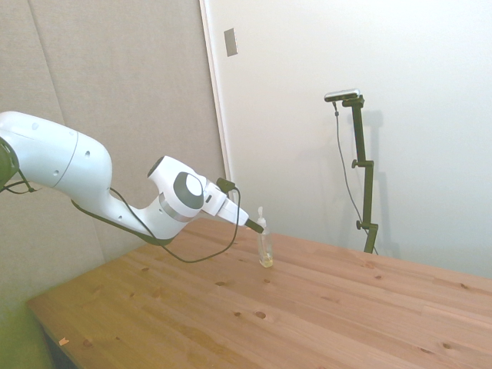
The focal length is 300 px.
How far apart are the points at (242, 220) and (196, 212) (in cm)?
13.4
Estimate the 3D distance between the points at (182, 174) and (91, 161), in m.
0.222
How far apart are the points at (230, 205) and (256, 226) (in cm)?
13.5
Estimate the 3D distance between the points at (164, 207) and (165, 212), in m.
0.010
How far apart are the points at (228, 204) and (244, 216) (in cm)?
5.4
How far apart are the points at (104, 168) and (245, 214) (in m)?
0.369
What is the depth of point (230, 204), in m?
0.763
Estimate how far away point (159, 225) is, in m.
0.678
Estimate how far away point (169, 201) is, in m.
0.671
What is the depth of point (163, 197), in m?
0.684
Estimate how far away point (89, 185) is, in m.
0.518
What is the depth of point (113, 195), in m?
0.568
